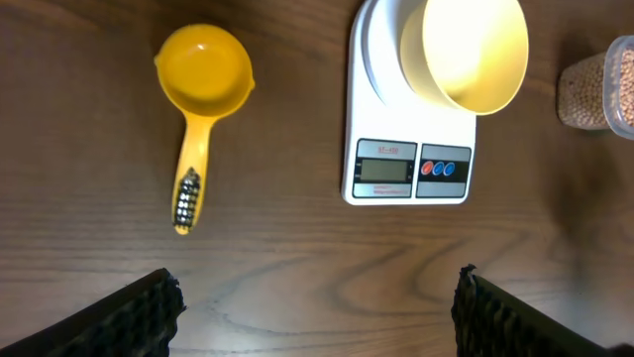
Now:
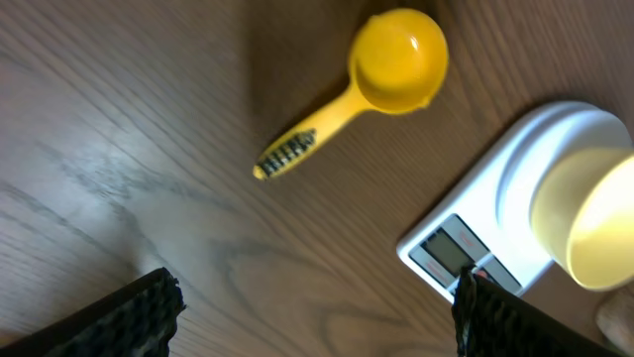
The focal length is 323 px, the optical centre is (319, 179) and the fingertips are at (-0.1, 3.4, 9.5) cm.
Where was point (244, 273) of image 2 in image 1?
[241, 308]
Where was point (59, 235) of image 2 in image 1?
out of view
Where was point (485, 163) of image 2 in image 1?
[351, 80]
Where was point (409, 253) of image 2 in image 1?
[353, 195]
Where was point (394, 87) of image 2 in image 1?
[228, 89]
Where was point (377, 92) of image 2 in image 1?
[217, 103]
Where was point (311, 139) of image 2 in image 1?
[196, 176]
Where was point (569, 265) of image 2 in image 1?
[461, 107]
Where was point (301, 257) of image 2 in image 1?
[274, 263]
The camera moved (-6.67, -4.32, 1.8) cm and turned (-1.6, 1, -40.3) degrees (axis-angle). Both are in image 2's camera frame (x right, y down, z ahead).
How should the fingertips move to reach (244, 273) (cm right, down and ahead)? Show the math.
In image 1: (241, 308)
Lens distortion: small
Without the rotation = (241, 308) rotated by (1.6, -1, 40.3) degrees = (174, 217)
Shift in x = 174 - 244 = -70 px
Pixels from centre = 174 - 319 = -145 px
Depth = (focal length · move right - pixels from centre · move ahead) / shift = (323 · (-6.67) - (-145) · 1.8) / (-70) = (-2154.41 - (-261)) / (-70) = -1893.41 / (-70) = 27.0 cm
Right of the camera = (x - centre x) · depth / focal length = (244 - 319) · 27.0 / 323 = -6.3 cm
Down from the camera = (y - centre y) · depth / focal length = (273 - 179) · 27.0 / 323 = 7.9 cm
From the fingertips = (right, down, depth) - fingertips = (-6.3, 7.9, 27.0) - (-0.1, 3.4, 9.5) = (-6.2, 4.5, 17.5) cm
Between the fingers? no
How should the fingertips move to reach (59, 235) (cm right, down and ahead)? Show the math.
In image 1: out of view, so can't triangulate
Estimated depth ≈ 21.3 cm
Right of the camera ≈ -17.4 cm
Down from the camera ≈ 3.8 cm
From the fingertips = (right, down, depth) - fingertips = (-17.4, 3.8, 21.3) - (-0.1, 3.4, 9.5) = (-17.3, 0.4, 11.8) cm
Between the fingers? no
